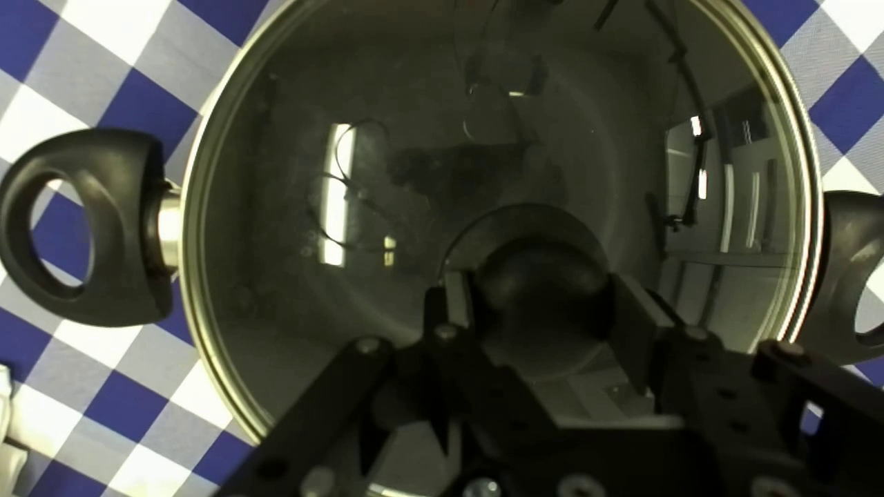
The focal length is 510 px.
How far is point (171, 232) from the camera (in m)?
0.209
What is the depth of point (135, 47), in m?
0.272
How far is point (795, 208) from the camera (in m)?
0.201
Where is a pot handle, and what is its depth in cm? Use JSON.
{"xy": [106, 161], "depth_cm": 19.4}
